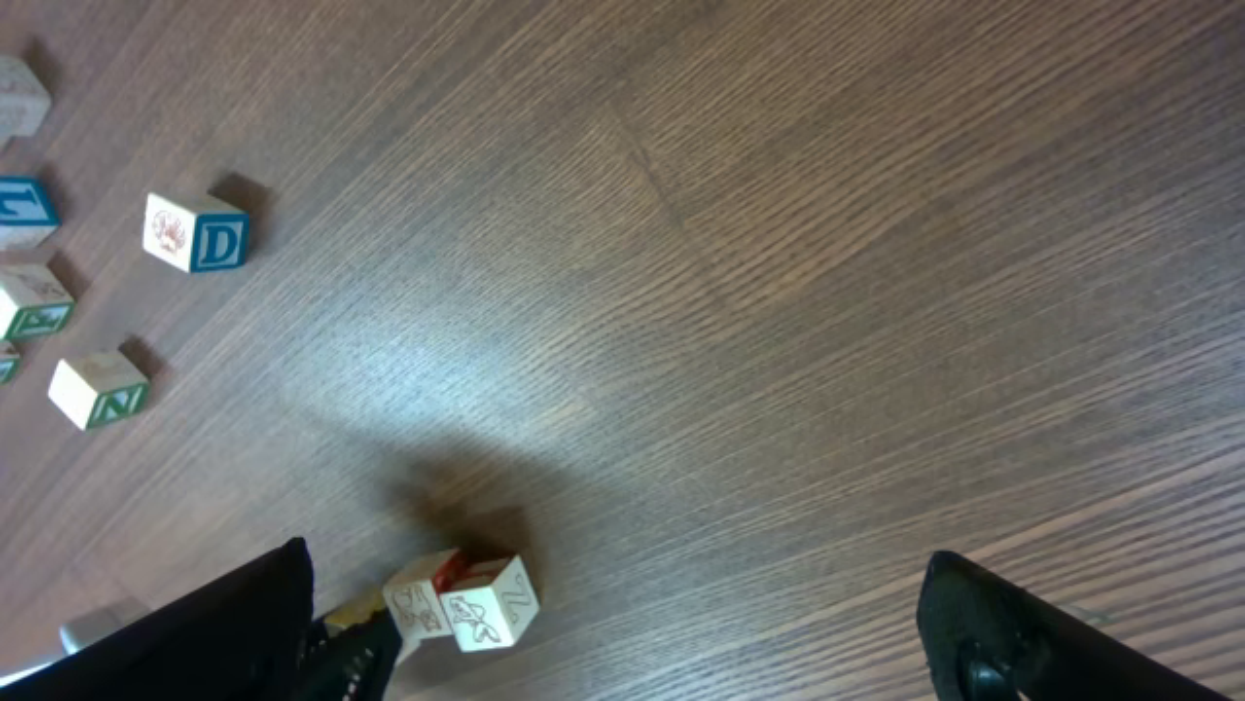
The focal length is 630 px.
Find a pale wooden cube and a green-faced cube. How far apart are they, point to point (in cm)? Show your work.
Pale wooden cube: pixel (491, 602), depth: about 28.1 cm
Green-faced cube: pixel (102, 388), depth: about 34.3 cm
Offset in the image plane: about 24.4 cm
Depth offset = 34.3 - 28.1 = 6.2 cm
Total distance = sqrt(offset in the image plane^2 + depth offset^2) = sqrt(24.4^2 + 6.2^2) = 25.2 cm
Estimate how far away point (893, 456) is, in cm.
24.1
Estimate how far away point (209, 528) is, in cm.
37.5
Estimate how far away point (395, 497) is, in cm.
32.3
